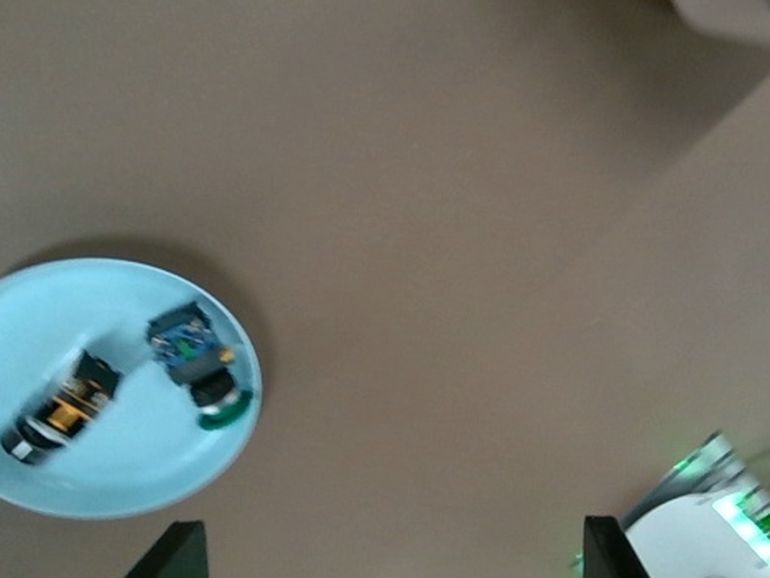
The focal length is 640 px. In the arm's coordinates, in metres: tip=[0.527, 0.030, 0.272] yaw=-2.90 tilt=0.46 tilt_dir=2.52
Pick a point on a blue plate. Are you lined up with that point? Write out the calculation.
Blue plate: pixel (15, 338)
Where the gripper would land: (287, 214)
Gap right in the image ~ -0.170 m
Gap up in the image ~ -0.056 m
Image right, in the arm's axes = (cos(yaw), sin(yaw)) = (cos(-2.90), sin(-2.90)) = (-0.971, -0.239)
Image up, in the arm's axes = (-sin(yaw), cos(yaw)) = (0.239, -0.971)
Move = gap right * image right + gap up * image up = -0.170 * (-0.971, -0.239) + (-0.056) * (0.239, -0.971) = (0.152, 0.095) m
New position = tip + move = (0.527, 0.030) + (0.152, 0.095) = (0.679, 0.125) m
Length of the move = sqrt(0.152**2 + 0.095**2) = 0.179 m
Lined up (within 0.02 m)? 0.179 >= 0.02, so no
